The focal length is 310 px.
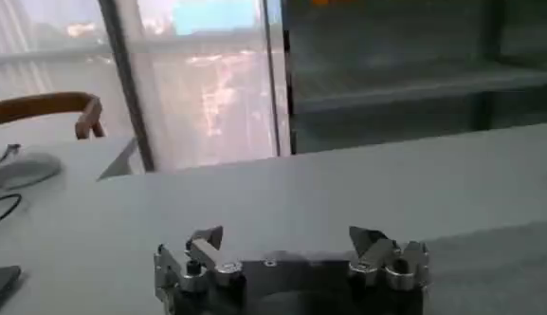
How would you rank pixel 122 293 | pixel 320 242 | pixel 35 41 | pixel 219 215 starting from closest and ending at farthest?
pixel 122 293, pixel 320 242, pixel 219 215, pixel 35 41

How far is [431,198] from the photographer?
1.156 ft

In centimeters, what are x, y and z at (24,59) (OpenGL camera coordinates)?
(-120.1, 47.2, -147.0)

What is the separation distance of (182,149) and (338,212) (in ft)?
4.845

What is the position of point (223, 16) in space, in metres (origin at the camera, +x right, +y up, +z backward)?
(-0.235, 0.657, -1.448)

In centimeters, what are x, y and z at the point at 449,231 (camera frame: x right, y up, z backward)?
(16.8, -7.1, -30.0)

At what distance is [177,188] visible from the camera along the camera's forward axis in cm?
42.7

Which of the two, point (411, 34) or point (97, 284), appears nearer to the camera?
point (97, 284)

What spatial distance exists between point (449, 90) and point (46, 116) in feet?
5.716

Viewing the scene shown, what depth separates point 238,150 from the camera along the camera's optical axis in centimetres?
171.9

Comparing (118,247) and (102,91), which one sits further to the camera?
(102,91)

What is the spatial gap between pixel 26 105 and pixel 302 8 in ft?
4.141

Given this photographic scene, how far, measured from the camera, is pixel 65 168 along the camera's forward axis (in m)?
0.525

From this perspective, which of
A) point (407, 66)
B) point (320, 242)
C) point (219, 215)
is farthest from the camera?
point (407, 66)

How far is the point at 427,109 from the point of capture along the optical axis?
1.432 meters

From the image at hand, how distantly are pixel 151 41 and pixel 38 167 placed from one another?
3.803 ft

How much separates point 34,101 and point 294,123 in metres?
1.204

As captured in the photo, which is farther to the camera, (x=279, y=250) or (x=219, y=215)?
(x=219, y=215)

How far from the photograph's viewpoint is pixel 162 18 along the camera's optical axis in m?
1.441

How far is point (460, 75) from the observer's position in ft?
3.679

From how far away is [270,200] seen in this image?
1.235 feet

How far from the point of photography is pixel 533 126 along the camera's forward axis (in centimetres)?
50.7

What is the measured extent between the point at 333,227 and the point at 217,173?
8.02 inches
